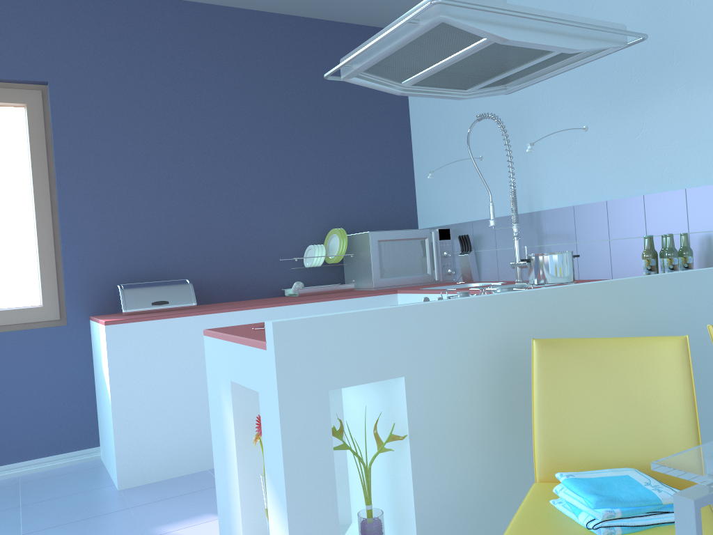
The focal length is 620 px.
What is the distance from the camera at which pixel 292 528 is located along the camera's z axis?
1.41m

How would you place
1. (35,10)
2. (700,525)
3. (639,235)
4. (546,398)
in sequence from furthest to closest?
(35,10)
(639,235)
(546,398)
(700,525)

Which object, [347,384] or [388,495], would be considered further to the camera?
[388,495]

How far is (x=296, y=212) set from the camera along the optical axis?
384 cm

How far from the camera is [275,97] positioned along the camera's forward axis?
3.80 meters

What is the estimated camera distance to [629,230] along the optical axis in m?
2.81

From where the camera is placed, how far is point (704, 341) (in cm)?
220

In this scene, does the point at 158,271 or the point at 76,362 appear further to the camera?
the point at 158,271

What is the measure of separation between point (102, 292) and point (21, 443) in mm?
830

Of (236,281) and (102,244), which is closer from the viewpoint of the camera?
(102,244)

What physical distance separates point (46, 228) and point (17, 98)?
0.68 metres

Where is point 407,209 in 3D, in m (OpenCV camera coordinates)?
(0.35, -0.40, 4.24)

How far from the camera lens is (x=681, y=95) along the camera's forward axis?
2.57m

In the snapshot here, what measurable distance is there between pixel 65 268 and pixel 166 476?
1204 mm

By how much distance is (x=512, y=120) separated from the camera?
11.2 feet

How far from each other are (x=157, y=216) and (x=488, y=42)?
2.20m

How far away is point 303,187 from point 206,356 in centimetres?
210

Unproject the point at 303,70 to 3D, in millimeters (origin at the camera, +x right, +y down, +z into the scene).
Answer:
(-332, -1246, 3897)

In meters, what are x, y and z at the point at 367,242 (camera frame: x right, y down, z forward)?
(0.06, -0.15, 3.67)

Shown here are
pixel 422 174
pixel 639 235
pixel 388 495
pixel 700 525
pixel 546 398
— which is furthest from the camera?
pixel 422 174

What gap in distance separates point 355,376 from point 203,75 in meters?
2.65

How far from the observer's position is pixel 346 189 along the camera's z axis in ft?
13.2

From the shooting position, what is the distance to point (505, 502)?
5.66 feet
